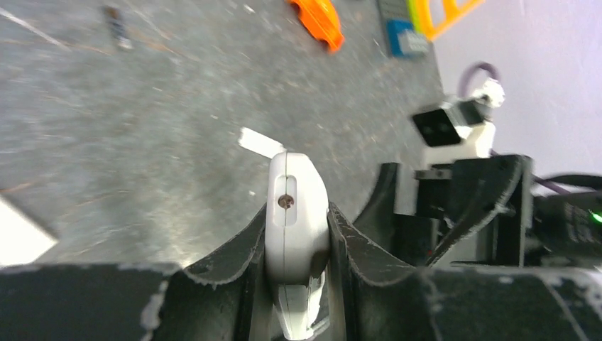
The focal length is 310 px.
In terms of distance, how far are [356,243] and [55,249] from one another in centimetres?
26.5

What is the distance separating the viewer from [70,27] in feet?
0.87

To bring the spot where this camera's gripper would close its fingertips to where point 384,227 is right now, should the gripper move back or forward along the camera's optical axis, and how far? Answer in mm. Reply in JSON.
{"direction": "forward", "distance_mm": 138}

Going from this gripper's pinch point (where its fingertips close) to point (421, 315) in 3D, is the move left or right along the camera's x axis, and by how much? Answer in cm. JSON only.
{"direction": "right", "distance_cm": 1.6}

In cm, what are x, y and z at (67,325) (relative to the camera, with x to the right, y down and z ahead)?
(-2.4, 1.6, 3.1)

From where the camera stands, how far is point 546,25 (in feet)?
1.96

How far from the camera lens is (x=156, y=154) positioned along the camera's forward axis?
0.30m

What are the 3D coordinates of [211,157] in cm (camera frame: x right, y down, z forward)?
(-10.3, -1.5, 33.5)

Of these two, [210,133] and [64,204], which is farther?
[210,133]

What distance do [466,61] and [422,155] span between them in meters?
0.28

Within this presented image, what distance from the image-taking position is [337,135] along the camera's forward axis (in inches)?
18.41

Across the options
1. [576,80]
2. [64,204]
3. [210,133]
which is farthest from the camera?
[576,80]

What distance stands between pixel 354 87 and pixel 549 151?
456 mm

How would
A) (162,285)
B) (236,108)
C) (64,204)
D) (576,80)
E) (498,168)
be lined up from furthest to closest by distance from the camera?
(576,80)
(236,108)
(64,204)
(498,168)
(162,285)

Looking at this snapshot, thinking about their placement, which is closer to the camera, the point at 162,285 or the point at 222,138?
the point at 162,285

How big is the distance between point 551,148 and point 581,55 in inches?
7.08

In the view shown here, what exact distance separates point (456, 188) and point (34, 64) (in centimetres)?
35.7

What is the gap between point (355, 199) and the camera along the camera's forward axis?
478 millimetres

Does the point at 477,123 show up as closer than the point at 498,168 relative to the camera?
No

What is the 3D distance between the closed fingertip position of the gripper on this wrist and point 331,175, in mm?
303

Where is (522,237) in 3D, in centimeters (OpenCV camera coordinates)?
(14.3, 4.4, 20.0)

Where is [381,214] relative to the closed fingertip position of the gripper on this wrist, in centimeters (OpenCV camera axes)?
(7.3, 2.1, 13.5)

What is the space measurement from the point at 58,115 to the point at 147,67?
0.09m

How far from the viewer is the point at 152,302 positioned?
0.108ft

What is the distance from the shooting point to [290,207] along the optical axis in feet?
0.33

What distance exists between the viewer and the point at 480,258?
0.20 metres

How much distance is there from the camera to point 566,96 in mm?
594
